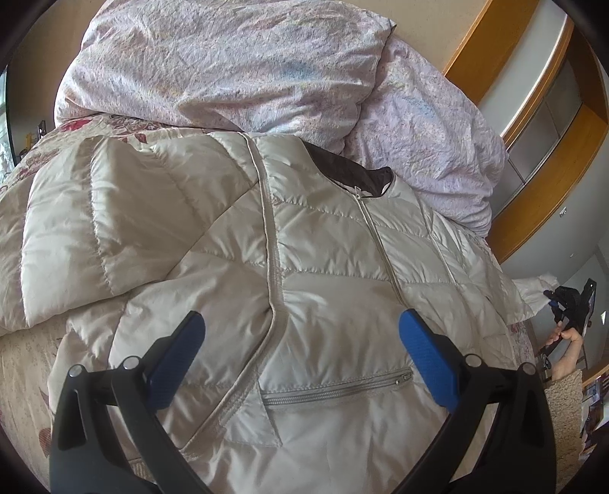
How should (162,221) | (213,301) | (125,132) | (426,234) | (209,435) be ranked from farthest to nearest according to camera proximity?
(426,234)
(125,132)
(162,221)
(213,301)
(209,435)

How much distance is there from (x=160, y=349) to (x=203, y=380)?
0.055 m

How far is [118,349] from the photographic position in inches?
3.82

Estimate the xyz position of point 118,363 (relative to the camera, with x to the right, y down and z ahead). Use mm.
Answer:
(-108, 67, 92)

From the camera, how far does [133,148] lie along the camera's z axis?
0.627 ft

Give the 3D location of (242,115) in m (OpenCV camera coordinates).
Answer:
(-0.098, -0.212, 0.322)

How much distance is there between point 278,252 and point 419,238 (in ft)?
0.825

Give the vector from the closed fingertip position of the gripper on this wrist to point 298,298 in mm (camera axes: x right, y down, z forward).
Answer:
(-4, 2, 41)

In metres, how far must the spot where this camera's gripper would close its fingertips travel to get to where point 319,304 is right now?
0.041

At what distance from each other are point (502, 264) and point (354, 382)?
72.85 inches

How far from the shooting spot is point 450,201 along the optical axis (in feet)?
1.598

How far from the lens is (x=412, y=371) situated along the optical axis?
157mm

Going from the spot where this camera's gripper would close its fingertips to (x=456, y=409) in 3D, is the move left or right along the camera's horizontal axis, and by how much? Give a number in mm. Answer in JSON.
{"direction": "right", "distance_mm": 44}

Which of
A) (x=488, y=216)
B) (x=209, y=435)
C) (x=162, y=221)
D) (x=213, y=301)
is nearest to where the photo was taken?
(x=209, y=435)

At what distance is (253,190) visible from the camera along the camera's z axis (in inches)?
9.93

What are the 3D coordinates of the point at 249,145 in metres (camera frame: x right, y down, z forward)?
(-0.072, -0.138, 0.287)

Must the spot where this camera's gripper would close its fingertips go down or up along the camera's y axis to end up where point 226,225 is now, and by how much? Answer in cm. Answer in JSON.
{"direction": "up", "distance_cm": 5.6}

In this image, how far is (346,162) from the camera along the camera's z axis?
0.374 meters

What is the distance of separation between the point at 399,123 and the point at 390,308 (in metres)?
0.381

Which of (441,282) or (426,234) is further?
(426,234)

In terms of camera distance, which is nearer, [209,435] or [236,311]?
[209,435]

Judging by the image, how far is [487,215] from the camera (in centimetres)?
54.7

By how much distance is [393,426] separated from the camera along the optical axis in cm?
12.0

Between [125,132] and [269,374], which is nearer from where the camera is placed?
[269,374]

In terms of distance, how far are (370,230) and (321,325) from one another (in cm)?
18.3

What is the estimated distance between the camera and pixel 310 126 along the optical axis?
340mm

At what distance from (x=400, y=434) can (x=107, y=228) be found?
0.860ft
